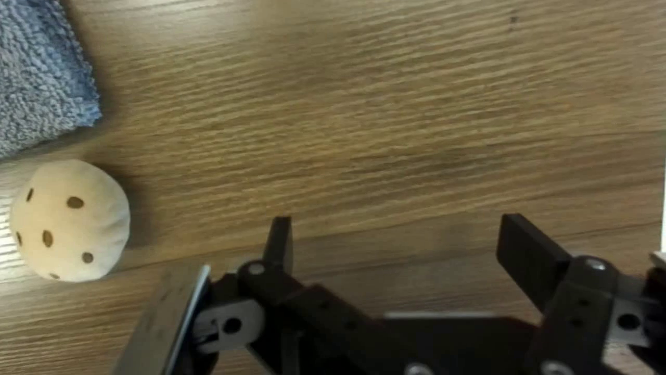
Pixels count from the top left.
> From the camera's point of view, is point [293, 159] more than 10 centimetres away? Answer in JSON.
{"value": true}
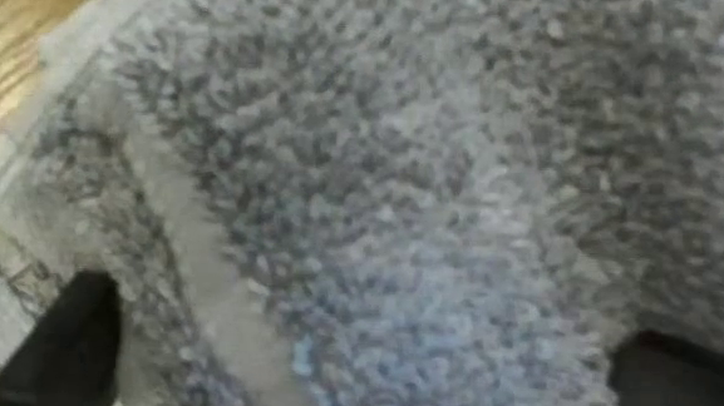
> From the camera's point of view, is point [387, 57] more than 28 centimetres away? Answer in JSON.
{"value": false}
